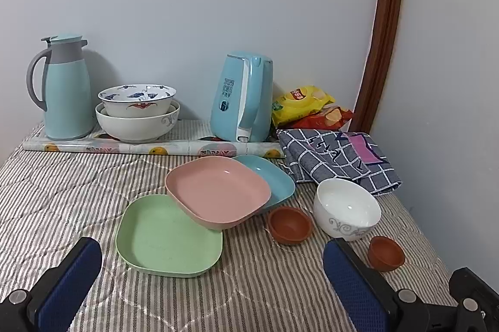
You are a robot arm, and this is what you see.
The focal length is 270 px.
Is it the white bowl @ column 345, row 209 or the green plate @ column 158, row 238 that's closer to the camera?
the green plate
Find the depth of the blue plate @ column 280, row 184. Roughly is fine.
about 48 centimetres
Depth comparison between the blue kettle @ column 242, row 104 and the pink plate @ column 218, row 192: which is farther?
the blue kettle
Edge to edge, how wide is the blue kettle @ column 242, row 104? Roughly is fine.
about 13 centimetres
